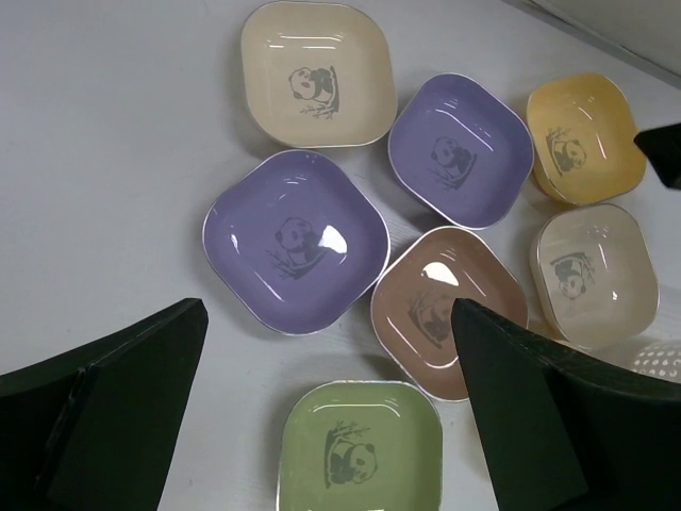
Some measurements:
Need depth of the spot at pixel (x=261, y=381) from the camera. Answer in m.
Along the camera's viewing axis, the spot at pixel (x=261, y=381) is 0.368 metres out.
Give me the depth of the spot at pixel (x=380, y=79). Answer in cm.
From the viewpoint of this photo, the spot at pixel (x=380, y=79) is 41.2 centimetres away.
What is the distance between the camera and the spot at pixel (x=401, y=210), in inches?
From the lens, the spot at pixel (x=401, y=210) is about 16.6 inches away.
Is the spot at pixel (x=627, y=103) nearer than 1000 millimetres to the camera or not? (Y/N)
Y.
